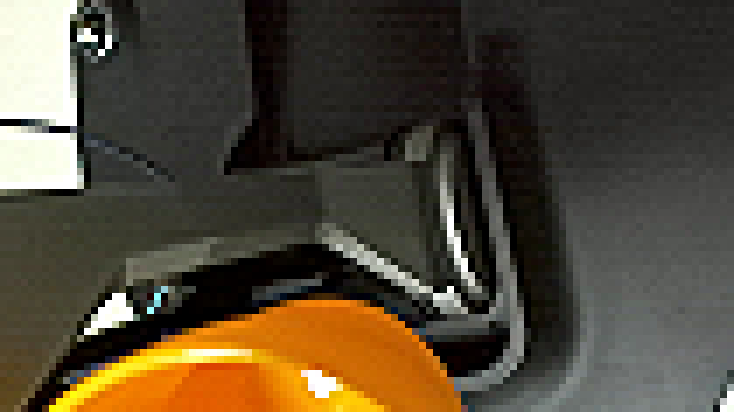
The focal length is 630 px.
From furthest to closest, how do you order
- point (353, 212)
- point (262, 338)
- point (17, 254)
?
point (353, 212), point (17, 254), point (262, 338)

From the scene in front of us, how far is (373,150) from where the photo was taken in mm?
381

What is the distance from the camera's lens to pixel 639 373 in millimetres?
365

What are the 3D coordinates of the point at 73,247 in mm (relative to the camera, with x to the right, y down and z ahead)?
(-83, 12, 178)

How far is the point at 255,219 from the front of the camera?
244 mm

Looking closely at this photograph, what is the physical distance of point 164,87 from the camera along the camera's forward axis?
0.58 metres

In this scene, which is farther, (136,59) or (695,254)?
(136,59)

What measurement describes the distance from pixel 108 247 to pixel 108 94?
47.6 centimetres

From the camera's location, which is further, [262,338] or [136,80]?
[136,80]

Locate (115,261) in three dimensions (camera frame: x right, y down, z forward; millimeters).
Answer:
(-74, 17, 187)

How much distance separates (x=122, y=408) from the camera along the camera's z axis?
0.13 m

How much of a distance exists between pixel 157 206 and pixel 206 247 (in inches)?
0.93

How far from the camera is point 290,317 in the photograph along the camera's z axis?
0.13 metres

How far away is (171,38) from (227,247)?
403 millimetres

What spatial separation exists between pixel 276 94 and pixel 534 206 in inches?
9.99

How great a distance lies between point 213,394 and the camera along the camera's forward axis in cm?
16.8

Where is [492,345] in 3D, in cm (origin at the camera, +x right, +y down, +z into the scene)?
(8.2, 9.2, 41.1)

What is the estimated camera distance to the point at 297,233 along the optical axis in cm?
26.7

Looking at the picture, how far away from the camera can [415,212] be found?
33.5cm

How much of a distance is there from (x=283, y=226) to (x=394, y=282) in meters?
0.09

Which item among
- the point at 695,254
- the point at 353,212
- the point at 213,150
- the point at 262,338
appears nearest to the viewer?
the point at 262,338

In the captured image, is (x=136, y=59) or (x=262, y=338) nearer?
(x=262, y=338)

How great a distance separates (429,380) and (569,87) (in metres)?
0.30
